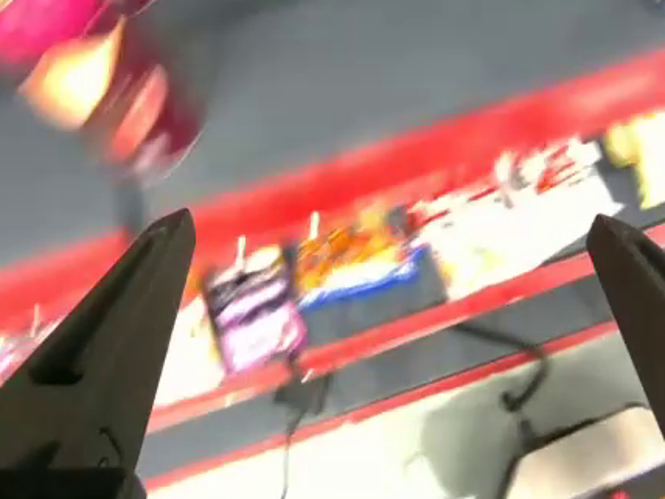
Question: How far back from the lens is the spot at pixel column 589, row 313? Answer in a sentence.
Answer: The estimated depth of the spot at pixel column 589, row 313 from the camera is 105.9 cm.

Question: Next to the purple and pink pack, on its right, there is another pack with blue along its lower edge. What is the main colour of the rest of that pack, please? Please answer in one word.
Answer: Orange

Question: Please determine whether the spot at pixel column 479, row 450 is closer to the camera than the spot at pixel column 48, row 218. Answer yes or no.
Answer: No.

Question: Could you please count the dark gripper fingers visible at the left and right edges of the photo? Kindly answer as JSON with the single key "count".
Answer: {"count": 2}

Question: Assess if the spot at pixel column 412, row 378 is at a larger distance from the camera than the spot at column 94, row 58. Answer yes or no.
Answer: Yes.

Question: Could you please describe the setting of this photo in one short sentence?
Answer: It looks like a store-style display with colourful packs hanging in front of a dark backing between red strips.

